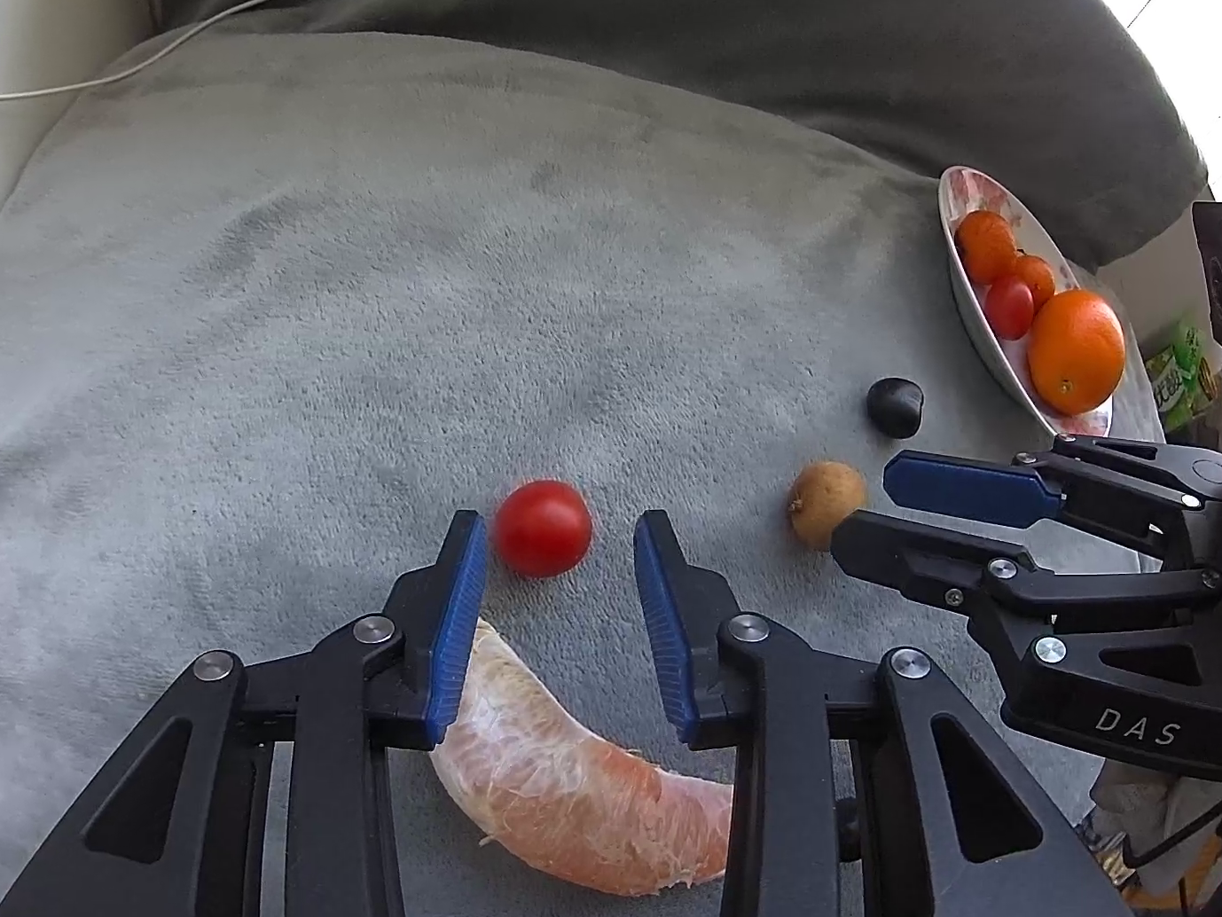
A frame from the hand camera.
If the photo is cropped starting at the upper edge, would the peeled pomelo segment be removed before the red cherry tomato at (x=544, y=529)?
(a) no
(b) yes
(a)
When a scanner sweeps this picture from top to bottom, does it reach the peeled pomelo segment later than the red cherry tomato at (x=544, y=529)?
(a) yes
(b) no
(a)
